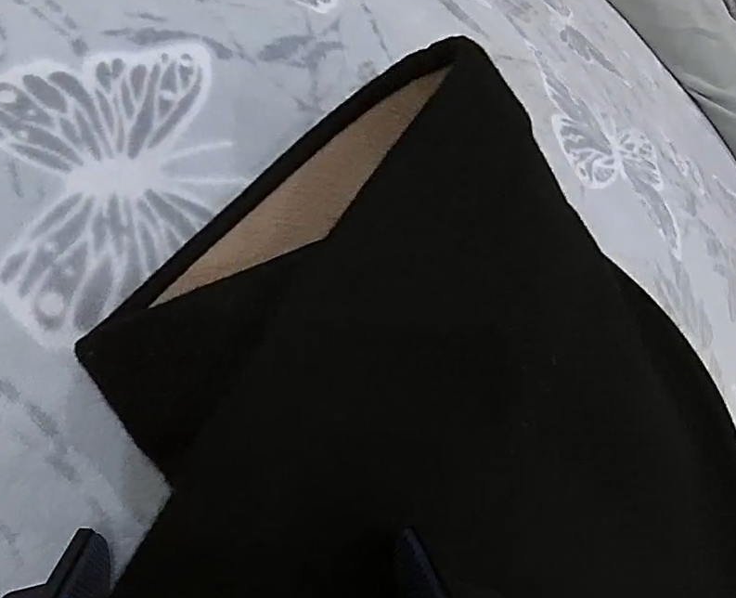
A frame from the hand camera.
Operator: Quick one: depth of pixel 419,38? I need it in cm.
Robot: 27
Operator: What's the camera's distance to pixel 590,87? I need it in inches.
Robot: 16
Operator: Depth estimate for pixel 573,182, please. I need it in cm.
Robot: 29
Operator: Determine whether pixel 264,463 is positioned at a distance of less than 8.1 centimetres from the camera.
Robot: No.
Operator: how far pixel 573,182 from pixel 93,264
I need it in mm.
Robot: 250
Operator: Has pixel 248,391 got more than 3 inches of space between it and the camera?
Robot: Yes.
